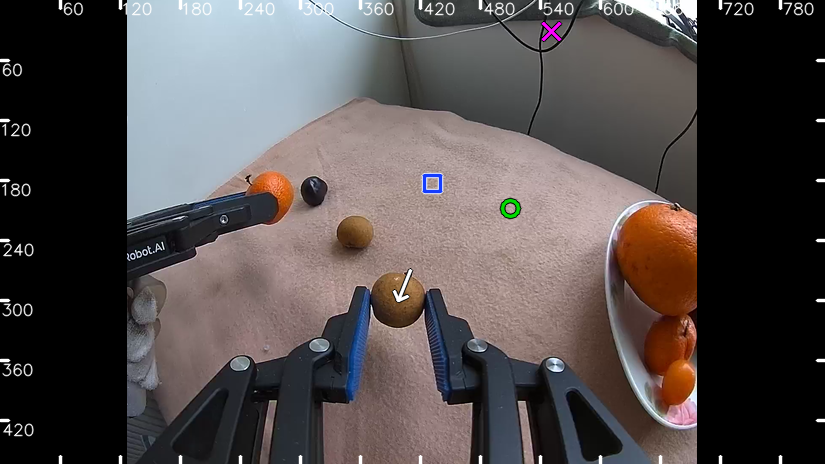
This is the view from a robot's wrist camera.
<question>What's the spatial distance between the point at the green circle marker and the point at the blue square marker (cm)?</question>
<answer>7.2</answer>
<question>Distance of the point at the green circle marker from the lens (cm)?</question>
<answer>20.1</answer>
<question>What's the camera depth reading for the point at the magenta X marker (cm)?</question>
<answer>24.3</answer>
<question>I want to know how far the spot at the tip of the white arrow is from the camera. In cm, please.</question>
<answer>11.0</answer>
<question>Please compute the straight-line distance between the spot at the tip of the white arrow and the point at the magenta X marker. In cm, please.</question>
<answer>39.0</answer>
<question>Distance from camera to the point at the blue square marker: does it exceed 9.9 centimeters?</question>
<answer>Yes.</answer>
